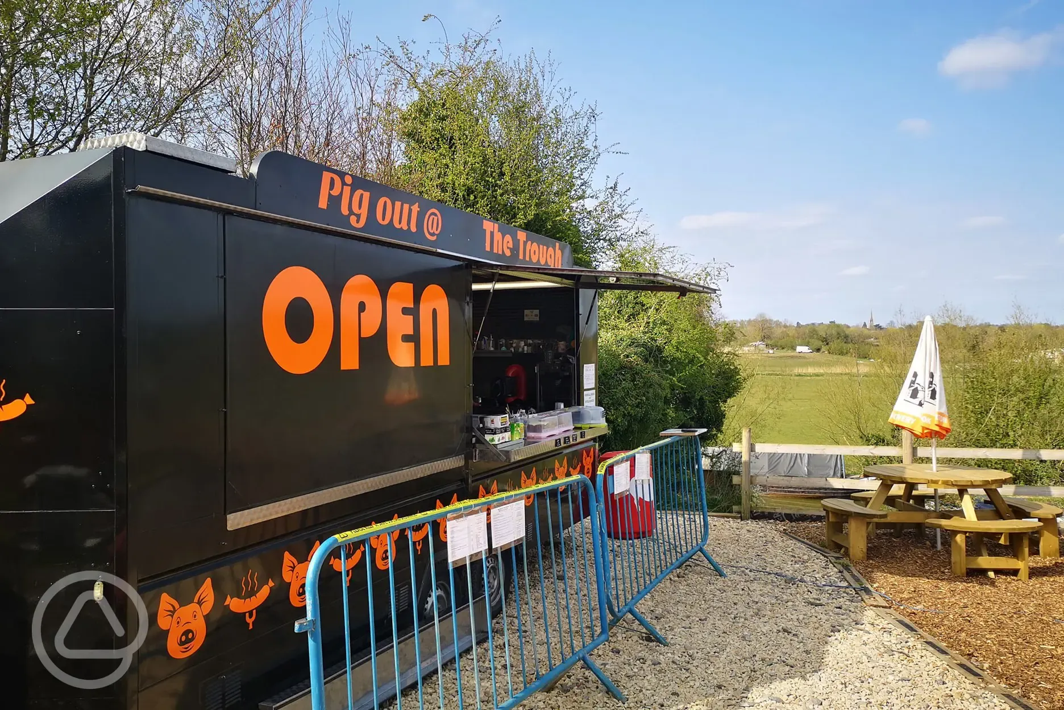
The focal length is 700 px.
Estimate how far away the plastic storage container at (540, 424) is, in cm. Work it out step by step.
Edges: (525, 426), (558, 426)
Actual size ≈ 27.8 cm
Size in pixels = 558 - 525 = 33 px
Distance = focal length × actual size / size in pixels = 700 × 27.8 / 33 = 589.7 cm
